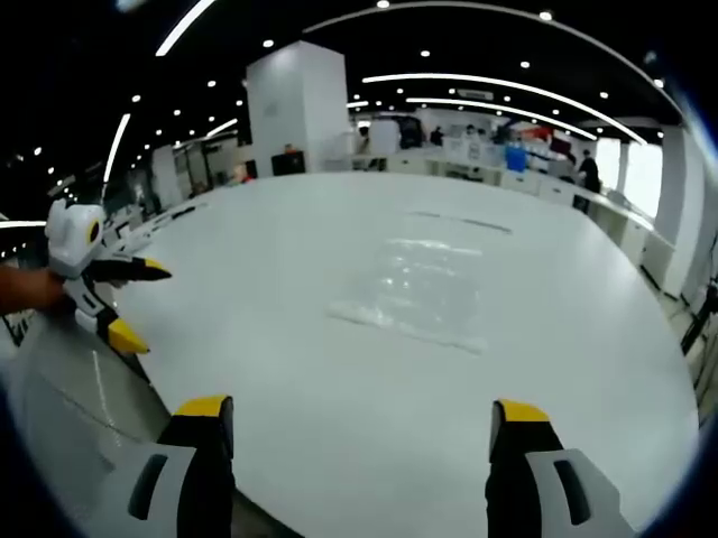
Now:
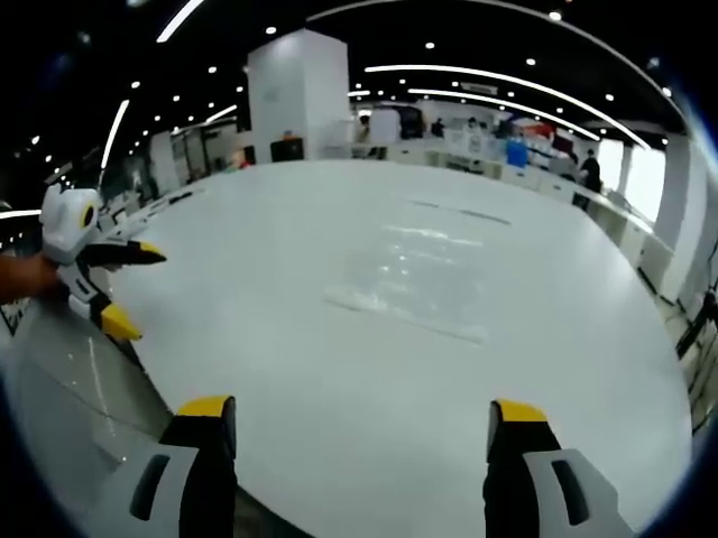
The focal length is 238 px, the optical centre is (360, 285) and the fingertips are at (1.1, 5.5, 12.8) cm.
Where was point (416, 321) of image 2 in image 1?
[419, 334]
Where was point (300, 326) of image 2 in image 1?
[302, 341]
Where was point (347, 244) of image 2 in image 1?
[349, 258]
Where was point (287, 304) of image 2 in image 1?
[290, 319]
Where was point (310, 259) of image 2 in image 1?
[312, 274]
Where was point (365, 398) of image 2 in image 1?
[367, 410]
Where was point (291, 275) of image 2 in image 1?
[294, 290]
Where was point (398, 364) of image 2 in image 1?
[401, 377]
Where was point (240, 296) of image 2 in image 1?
[244, 311]
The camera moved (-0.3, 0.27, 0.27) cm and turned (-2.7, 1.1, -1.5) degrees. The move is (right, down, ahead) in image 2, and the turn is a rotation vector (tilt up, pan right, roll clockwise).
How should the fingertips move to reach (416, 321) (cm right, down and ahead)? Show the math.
In image 1: (419, 334)
Lens distortion: small
With the camera's turn undone = (419, 334) rotated by (2.7, -1.1, 1.5) degrees = (413, 324)
Shift in x = 413 - 416 = -3 px, too small to triangulate
Estimated depth ≈ 22.8 cm
Right of the camera ≈ 5.6 cm
Down from the camera ≈ 3.6 cm
Offset = (right, down, depth) - fingertips = (5.6, 3.6, 22.8) - (1.1, 5.5, 12.8) = (4.5, -1.9, 10.0) cm
Would closing now pinch that exact spot? no
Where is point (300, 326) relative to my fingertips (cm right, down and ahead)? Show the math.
In image 1: (302, 341)
Lens distortion: small
With the camera's turn undone = (302, 341) rotated by (2.7, -1.1, 1.5) degrees = (296, 328)
Shift in x = 296 - 300 = -4 px, too small to triangulate
Estimated depth ≈ 22.5 cm
Right of the camera ≈ -5.9 cm
Down from the camera ≈ 4.0 cm
Offset = (right, down, depth) - fingertips = (-5.9, 4.0, 22.5) - (1.1, 5.5, 12.8) = (-7.0, -1.5, 9.7) cm
Would closing now pinch that exact spot? no
